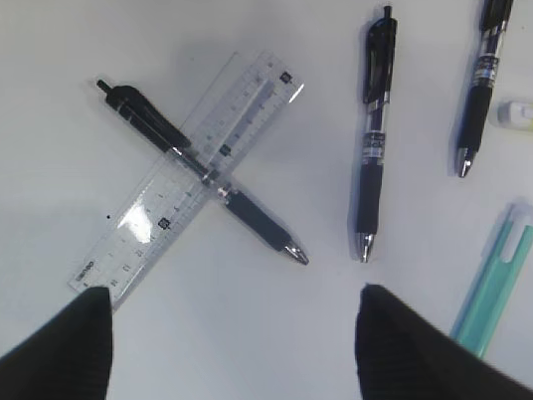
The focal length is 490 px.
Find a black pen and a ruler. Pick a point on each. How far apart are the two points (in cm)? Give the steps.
Black pen: at (381, 36), depth ~ 27.9 cm
Ruler: at (171, 195), depth ~ 26.0 cm
Gap in the image plane ~ 14.8 cm
Depth gap = 27.9 - 26.0 = 1.9 cm
Total distance = sqrt(gap in the image plane**2 + depth gap**2) = sqrt(14.8**2 + 1.9**2) = 14.9 cm
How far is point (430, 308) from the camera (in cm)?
27.6
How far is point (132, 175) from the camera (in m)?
0.263
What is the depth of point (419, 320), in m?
0.099
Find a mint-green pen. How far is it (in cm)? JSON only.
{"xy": [474, 331], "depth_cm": 27.1}
